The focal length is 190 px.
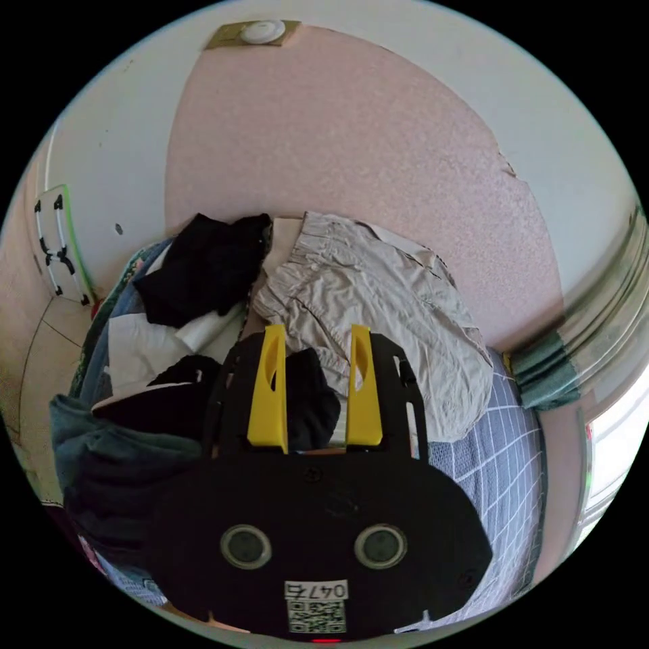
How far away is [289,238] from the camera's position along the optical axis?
308mm

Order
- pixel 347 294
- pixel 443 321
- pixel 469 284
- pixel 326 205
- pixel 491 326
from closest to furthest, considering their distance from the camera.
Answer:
pixel 347 294
pixel 443 321
pixel 326 205
pixel 469 284
pixel 491 326

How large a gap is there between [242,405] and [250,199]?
1.473ft

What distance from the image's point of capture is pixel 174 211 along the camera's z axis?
1.093 ft

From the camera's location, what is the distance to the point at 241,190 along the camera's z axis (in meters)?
0.330

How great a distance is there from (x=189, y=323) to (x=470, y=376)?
20.85 inches

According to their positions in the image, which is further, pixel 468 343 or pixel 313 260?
pixel 468 343

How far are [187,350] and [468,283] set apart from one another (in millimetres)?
779

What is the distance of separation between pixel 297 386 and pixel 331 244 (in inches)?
9.16

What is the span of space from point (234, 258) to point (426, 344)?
351 millimetres

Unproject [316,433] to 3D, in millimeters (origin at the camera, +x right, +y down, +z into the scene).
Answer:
(-10, 89, 149)

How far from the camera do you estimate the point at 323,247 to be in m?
0.289

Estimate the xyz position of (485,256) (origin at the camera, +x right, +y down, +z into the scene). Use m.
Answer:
(0.495, -0.227, 0.443)

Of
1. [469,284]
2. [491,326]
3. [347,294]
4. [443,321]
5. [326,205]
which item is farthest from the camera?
[491,326]

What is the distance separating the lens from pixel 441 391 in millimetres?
276

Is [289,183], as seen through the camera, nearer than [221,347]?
No

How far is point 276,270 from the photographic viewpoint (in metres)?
0.264

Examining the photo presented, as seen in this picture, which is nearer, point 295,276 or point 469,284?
point 295,276

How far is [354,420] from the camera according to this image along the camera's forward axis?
0.066 metres

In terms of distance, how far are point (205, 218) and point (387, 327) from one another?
18.50 inches

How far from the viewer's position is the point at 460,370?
0.302 m

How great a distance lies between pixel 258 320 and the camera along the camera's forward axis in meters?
0.253

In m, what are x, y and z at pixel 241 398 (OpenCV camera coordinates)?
(-0.035, 0.028, 0.071)
